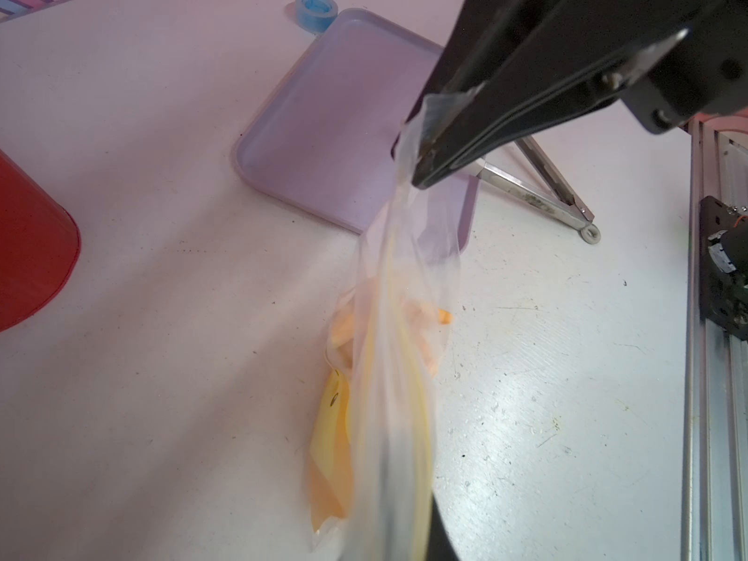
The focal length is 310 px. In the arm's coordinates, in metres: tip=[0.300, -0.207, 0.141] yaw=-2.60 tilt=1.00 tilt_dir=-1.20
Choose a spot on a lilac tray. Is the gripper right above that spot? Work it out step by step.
Lilac tray: pixel (314, 148)
Where the gripper would land: (347, 458)
Offset right in the picture: about -0.050 m
Offset up in the picture: about 0.253 m
Picture right, in the arm's axes = (cos(yaw), sin(yaw)) = (cos(-2.60), sin(-2.60)) = (-0.857, -0.516)
Picture up, in the arm's axes = (-sin(yaw), cos(yaw)) = (0.516, -0.857)
Move = offset right * picture right + offset up * picture up = -0.050 * (-0.857, -0.516) + 0.253 * (0.516, -0.857) = (0.173, -0.191) m
Target = tip + move = (0.300, -0.207) + (0.173, -0.191) = (0.473, -0.398) m
Distance to move = sqrt(0.173^2 + (-0.191)^2) = 0.258 m
Lined up (within 0.02 m)? 0.258 >= 0.02, so no
